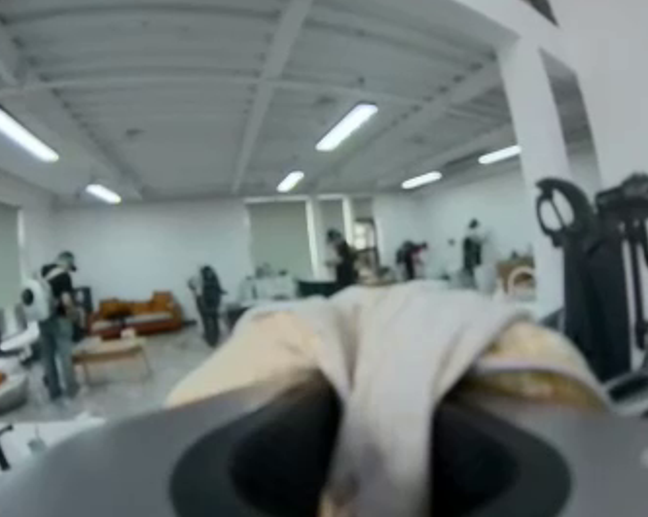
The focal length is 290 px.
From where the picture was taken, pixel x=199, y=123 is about 3.02 m away.
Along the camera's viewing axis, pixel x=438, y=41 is 1.86 m out.
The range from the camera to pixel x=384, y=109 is 3.16 m.
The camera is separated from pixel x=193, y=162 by 4.20 m.
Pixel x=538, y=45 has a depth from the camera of 1.45 m.
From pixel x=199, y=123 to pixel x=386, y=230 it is 3.71 m.
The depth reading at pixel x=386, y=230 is 5.46 m.
